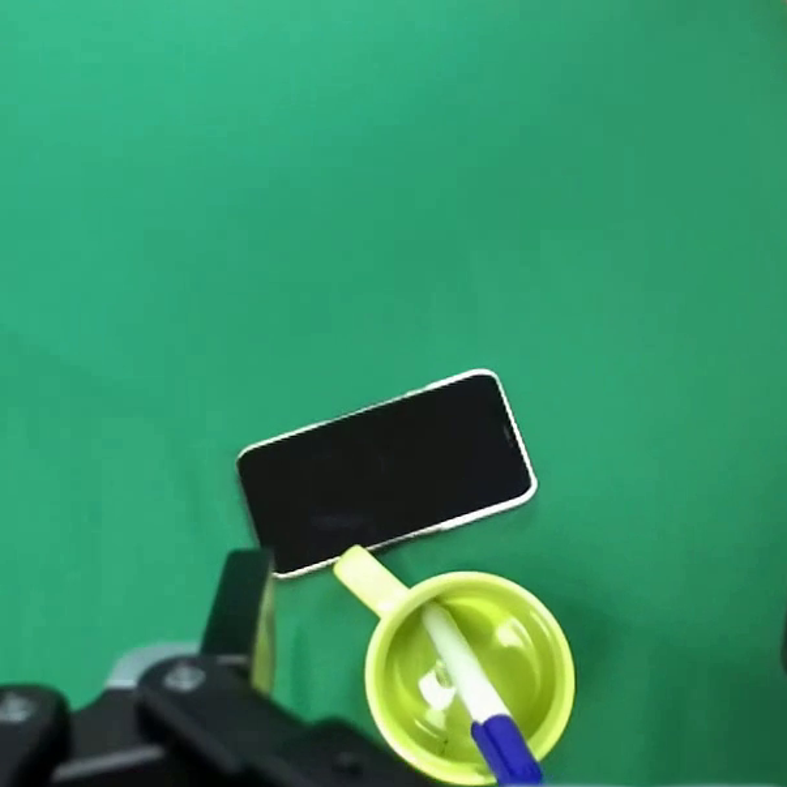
Query: how far the dark phone at (407, 467) from the yellow-green mug at (512, 631)
Result: 10.3 cm
Query: Ignore everything else; how wide is the dark phone at (407, 467)?
Result: 7.1 cm
Query: Tell me how long the dark phone at (407, 467) is, end to end.
Result: 14.7 cm
Query: Could you estimate how far the dark phone at (407, 467) is from the camera?
Result: 50.0 cm
